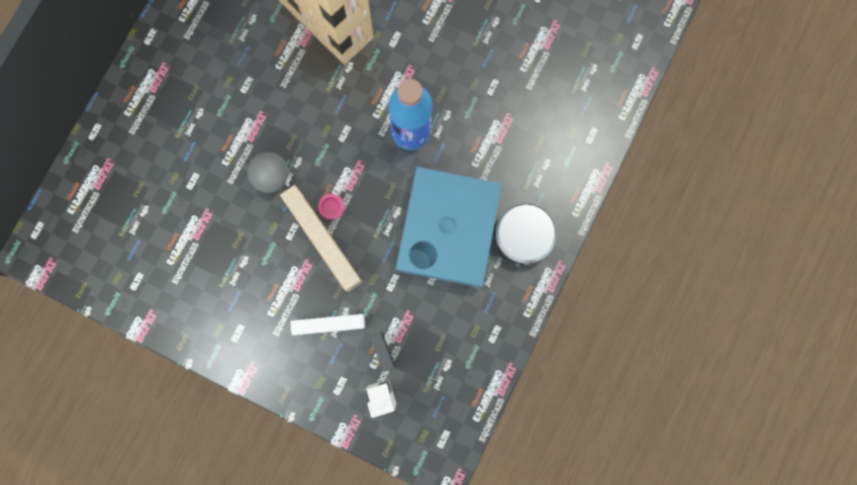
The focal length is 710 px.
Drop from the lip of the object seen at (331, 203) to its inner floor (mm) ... 11 millimeters
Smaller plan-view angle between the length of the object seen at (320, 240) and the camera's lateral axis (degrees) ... 55°
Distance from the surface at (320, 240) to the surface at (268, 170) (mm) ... 121 millimeters
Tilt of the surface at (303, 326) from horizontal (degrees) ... 0°
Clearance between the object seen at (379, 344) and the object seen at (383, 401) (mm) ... 14 millimeters
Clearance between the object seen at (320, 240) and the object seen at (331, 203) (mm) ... 7 millimeters
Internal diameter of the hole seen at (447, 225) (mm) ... 25 millimeters
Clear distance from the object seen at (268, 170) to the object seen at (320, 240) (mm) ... 12 millimeters
